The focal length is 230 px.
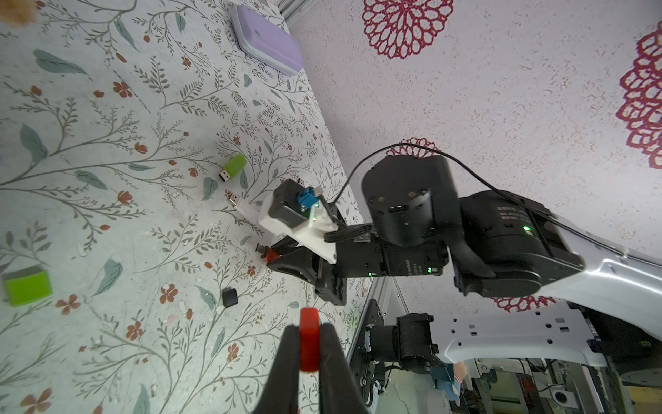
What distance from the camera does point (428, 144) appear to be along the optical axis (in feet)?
2.08

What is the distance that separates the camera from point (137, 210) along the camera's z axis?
0.711ft

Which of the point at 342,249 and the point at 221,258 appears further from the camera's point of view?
the point at 221,258

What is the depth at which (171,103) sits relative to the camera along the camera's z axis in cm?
27.5

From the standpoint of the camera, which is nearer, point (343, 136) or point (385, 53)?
point (385, 53)

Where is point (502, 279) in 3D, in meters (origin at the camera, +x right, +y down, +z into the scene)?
(0.153, 0.057, 0.188)

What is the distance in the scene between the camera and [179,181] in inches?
10.17

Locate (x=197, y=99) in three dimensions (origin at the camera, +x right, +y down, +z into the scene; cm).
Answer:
(-15.5, -13.1, 30.8)

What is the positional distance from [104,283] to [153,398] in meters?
0.10

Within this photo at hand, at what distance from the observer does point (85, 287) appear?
0.575 ft

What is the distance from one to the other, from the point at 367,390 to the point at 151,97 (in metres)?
0.56

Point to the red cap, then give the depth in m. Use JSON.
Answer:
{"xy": [308, 344], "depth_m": 0.084}

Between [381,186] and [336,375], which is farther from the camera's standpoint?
[381,186]

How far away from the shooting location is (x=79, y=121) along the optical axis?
198mm

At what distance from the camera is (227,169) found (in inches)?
12.33

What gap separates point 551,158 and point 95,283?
2.703 ft

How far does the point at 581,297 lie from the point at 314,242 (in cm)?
23.0

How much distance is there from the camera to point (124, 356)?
182 mm
